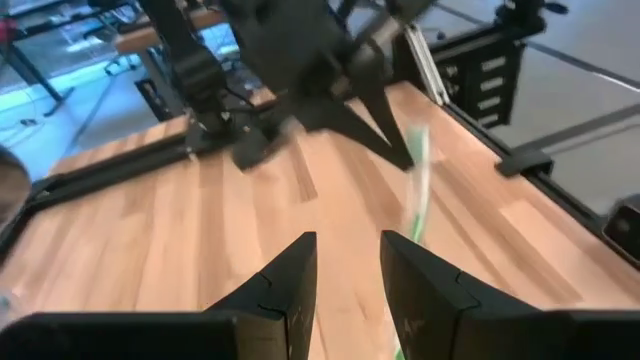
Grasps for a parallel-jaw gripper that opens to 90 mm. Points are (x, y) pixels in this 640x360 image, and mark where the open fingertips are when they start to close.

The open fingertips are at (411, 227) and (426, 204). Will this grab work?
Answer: No

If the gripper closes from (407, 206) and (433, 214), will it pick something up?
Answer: Yes

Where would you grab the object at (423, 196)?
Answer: [[403, 210], [436, 213]]

